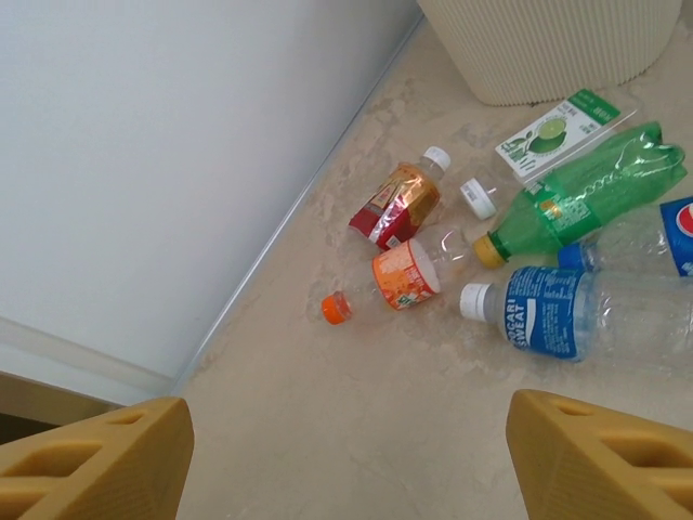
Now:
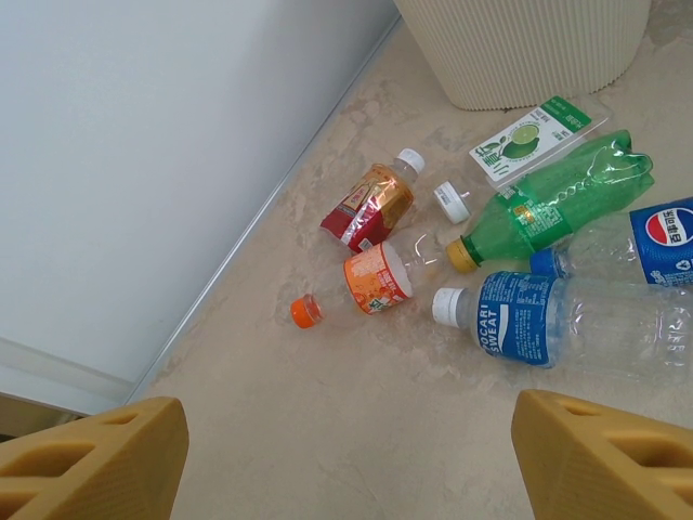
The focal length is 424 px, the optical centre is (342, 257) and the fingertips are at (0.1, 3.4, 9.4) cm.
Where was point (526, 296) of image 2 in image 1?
[553, 290]
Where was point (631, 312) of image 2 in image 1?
[662, 305]
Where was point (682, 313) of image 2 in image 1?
out of view
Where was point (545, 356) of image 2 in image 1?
[573, 350]
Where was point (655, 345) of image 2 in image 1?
[686, 338]
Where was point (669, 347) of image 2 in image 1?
out of view
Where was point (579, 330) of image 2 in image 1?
[608, 324]
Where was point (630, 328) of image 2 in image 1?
[661, 321]
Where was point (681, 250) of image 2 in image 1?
out of view
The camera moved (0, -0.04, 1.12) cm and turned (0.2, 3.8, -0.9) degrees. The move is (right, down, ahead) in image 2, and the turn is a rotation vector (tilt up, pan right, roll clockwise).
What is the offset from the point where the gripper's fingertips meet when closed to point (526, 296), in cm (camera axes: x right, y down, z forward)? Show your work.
Match in image 1: (553, 290)
Lens distortion: small
Corrected for the turn = (553, 290) rotated by (-0.2, -3.8, 0.9) degrees = (519, 293)
Disparity in x = 519 − 526 = -7 px, too small to triangulate
Depth by eye ≈ 28.1 cm
Right of the camera = (x − centre x) × depth / focal length = (526 − 342) × 28.1 / 424 = 12.2 cm
Down from the camera = (y − centre y) × depth / focal length = (296 − 257) × 28.1 / 424 = 2.6 cm
Offset = (right, down, depth) − fingertips = (12.2, 2.6, 28.1) − (0.1, 3.4, 9.4) = (12.1, -0.8, 18.7) cm
Would closing now pinch that exact spot? no
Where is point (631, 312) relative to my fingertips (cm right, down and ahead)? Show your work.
Match in image 1: (662, 305)
Lens distortion: small
Corrected for the turn = (662, 305) rotated by (-0.2, -3.8, 0.9) degrees = (619, 309)
Disparity in x = 619 − 631 = -12 px
Pixels from centre = 619 − 342 = 277 px
Depth = (focal length × move right − pixels from centre × move ahead) / disparity = (424 × 0 − 277 × 1.12) / (-12) = (0 − 310.24) / (-12) = -310.24 / (-12) = 25.9 cm
Right of the camera ≈ 18.0 cm
Down from the camera ≈ 3.4 cm
Offset = (right, down, depth) − fingertips = (18.0, 3.4, 25.9) − (0.1, 3.4, 9.4) = (17.9, 0.0, 16.5) cm
Would closing now pinch that exact spot? no
